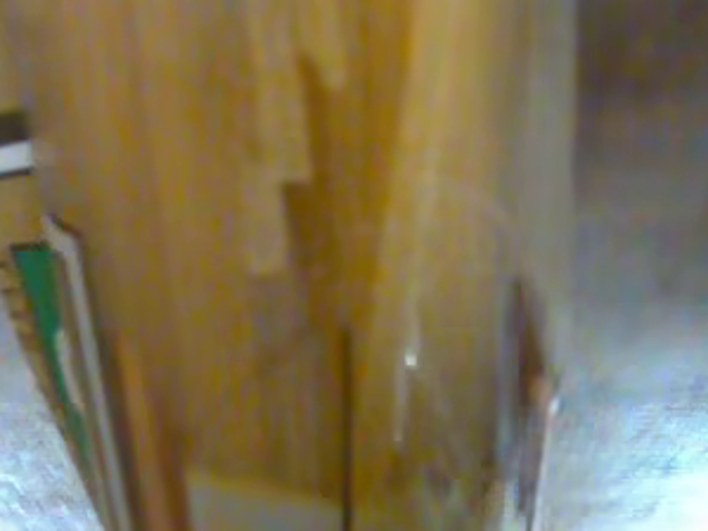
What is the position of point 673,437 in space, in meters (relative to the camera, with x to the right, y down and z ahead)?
(0.048, 0.026, 0.115)

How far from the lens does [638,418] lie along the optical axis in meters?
0.114

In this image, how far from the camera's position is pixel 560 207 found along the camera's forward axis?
101mm

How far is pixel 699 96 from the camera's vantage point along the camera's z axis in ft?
0.319

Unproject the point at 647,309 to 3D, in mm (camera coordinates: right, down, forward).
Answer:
(41, 6, 107)

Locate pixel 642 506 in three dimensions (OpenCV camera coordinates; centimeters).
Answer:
(4.5, 3.8, 11.9)

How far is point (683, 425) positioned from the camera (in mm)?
114

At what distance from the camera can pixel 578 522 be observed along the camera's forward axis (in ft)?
0.395

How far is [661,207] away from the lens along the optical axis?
102 millimetres

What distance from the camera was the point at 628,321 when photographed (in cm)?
10.8

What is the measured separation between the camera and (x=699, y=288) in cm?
10.7

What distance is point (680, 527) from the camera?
0.121 m
